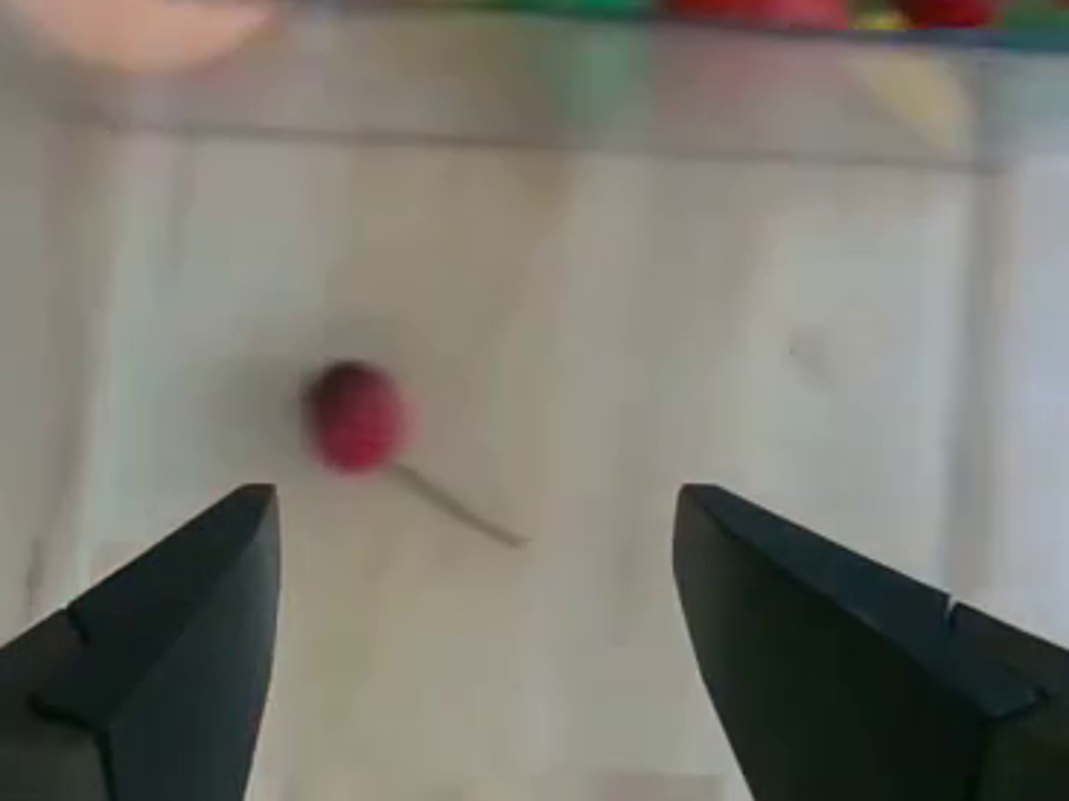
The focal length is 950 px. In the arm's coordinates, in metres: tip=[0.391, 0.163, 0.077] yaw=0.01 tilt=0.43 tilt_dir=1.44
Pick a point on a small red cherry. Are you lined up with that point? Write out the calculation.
Small red cherry: pixel (353, 415)
Going straight down, the gripper lands at: (438, 481)
Gap right in the image ≈ -0.017 m
Gap up in the image ≈ 0.013 m
Image right, in the arm's axes = (cos(yaw), sin(yaw)) = (cos(0.01), sin(0.01)) = (1.000, 0.010)
Image up, in the arm's axes = (-sin(yaw), cos(yaw)) = (-0.010, 1.000)
Move = gap right × image right + gap up × image up = -0.017 × (1.000, 0.010) + 0.013 × (-0.010, 1.000) = (-0.017, 0.013) m
Goal = tip + move = (0.391, 0.163) + (-0.017, 0.013) = (0.374, 0.176) m
Distance to move = √((-0.017)² + 0.013²) = 0.021 m
Lined up (within 0.02 m)? 0.021 ≥ 0.02, so no
